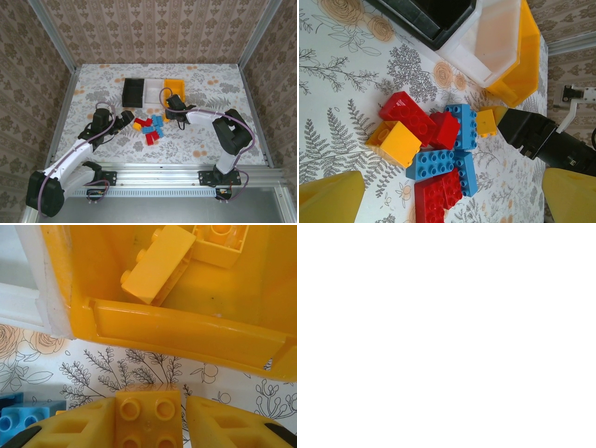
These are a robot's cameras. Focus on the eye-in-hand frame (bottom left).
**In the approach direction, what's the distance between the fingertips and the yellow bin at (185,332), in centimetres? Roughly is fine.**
1 cm

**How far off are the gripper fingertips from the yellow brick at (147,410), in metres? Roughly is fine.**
0.01 m

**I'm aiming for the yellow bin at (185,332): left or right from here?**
Right

